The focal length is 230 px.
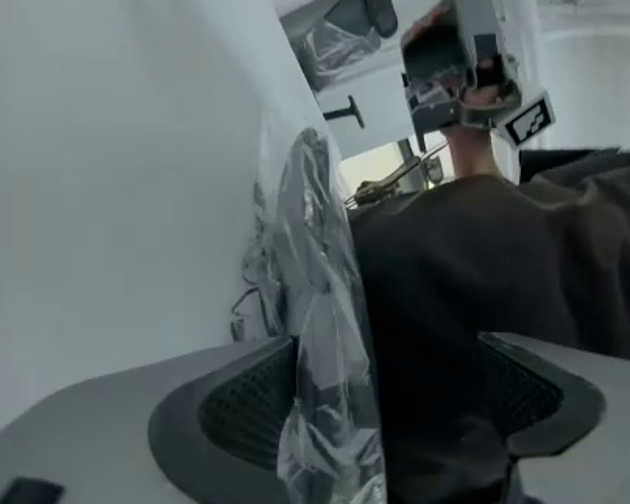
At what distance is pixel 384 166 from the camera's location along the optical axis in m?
2.542

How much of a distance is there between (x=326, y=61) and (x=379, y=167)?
1.621 m

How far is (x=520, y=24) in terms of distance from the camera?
28.99 inches

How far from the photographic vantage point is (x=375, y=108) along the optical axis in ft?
5.637

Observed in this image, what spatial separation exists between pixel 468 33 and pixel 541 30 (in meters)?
1.889

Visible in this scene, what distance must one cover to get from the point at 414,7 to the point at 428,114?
207.4 centimetres

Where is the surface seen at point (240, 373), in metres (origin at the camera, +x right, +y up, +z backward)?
(-0.022, -0.034, -0.065)

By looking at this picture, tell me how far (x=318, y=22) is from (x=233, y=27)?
1.049 metres

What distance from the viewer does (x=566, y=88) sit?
951mm

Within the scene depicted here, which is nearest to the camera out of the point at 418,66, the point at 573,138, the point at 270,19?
the point at 418,66

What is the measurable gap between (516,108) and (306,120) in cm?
33.1

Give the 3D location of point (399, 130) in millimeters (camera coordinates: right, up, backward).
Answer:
(729, 1114, -1868)

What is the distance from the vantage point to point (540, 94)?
0.407ft

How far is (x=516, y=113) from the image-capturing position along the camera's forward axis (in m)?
0.148

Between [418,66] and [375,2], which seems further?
[375,2]

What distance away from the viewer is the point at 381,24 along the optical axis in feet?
3.215

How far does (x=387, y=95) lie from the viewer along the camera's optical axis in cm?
161.2

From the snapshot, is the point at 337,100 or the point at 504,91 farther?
the point at 337,100

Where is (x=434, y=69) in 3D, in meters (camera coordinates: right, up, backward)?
(0.102, 0.173, -0.162)

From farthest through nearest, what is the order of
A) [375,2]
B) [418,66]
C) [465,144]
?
[375,2] → [465,144] → [418,66]

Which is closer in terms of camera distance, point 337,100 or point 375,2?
point 375,2

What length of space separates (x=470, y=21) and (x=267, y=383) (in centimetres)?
25.1

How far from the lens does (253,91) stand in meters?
0.257
